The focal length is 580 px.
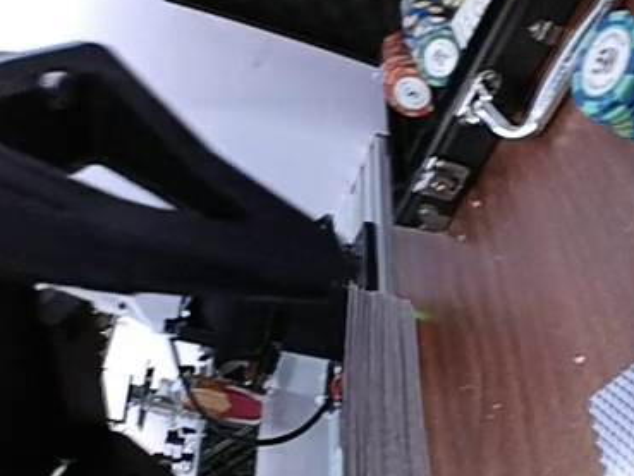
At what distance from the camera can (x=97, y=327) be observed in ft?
0.52

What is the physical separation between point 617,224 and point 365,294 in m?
0.12

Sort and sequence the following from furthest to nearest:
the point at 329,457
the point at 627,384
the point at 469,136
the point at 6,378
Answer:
the point at 329,457
the point at 469,136
the point at 627,384
the point at 6,378

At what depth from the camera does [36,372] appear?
0.14 metres

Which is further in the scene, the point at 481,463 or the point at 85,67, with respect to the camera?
the point at 481,463

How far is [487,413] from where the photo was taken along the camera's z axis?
254 millimetres

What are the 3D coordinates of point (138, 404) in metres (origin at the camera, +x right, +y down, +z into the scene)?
(-1.024, 0.923, 3.112)

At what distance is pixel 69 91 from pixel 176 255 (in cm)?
5.1

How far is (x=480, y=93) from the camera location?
0.932 ft

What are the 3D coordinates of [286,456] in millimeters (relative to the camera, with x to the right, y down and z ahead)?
(-42, 264, 677)

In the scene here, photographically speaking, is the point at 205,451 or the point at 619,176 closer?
the point at 619,176

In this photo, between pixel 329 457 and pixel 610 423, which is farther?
pixel 329 457

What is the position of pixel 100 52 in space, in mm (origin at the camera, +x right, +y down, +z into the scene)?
(-46, -38, 112)

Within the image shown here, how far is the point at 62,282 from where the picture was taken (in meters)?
0.08

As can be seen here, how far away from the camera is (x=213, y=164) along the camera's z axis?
0.325ft

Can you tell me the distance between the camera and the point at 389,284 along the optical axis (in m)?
0.44

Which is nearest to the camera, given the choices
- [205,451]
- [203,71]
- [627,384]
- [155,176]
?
[155,176]

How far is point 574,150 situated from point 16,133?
21.3 cm

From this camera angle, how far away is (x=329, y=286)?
0.267ft

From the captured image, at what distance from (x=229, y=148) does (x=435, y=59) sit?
1.018ft

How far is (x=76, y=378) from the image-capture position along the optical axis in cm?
15.4

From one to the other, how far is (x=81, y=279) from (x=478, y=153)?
27.2cm

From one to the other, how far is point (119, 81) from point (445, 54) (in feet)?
1.01
